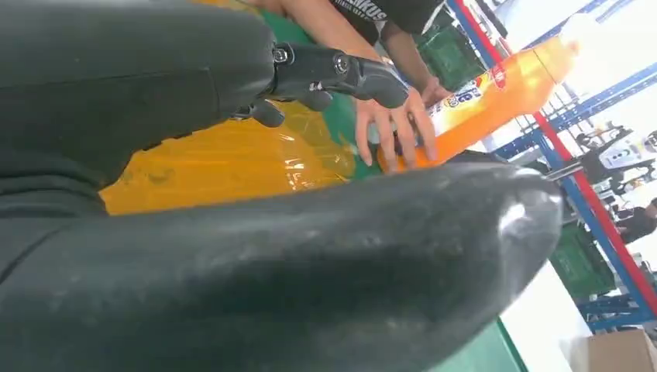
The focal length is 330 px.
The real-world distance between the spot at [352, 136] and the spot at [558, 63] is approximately 0.251m.
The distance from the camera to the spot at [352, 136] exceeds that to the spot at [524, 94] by 0.090m.
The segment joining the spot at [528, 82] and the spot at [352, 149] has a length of 0.216m.
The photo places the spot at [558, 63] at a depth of 0.358m.
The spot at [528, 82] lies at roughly 0.365m from the camera.
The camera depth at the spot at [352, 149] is 0.439m.
